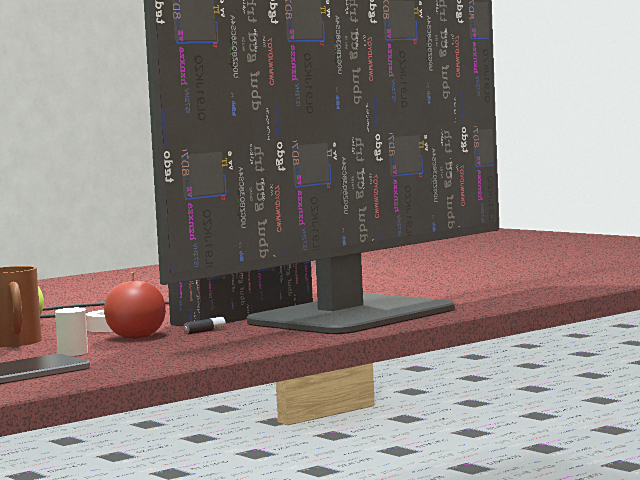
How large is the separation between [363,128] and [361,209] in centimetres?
9.8

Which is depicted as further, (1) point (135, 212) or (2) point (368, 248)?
(1) point (135, 212)

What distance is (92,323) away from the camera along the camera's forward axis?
1.790 metres

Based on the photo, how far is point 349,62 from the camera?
1.790 metres

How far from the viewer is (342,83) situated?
1.782 metres

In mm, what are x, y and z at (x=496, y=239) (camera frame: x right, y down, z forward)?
(310, -1, 2619)

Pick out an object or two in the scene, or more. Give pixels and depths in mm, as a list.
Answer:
- mug (19, 306): 1673 mm
- monitor (319, 142): 1758 mm

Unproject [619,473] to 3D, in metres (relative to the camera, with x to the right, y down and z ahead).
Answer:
(0.671, 0.523, 3.341)

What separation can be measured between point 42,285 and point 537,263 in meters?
0.751

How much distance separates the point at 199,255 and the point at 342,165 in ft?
0.811

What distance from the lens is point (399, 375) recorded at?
4.586 meters

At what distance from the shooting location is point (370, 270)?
2.262m

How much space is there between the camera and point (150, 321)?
5.594 feet

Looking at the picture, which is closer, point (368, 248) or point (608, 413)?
point (368, 248)

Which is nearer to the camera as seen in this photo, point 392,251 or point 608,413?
point 392,251

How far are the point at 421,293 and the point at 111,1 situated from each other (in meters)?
3.999

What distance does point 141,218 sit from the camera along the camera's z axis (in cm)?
589.8

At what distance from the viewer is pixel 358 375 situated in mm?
4115
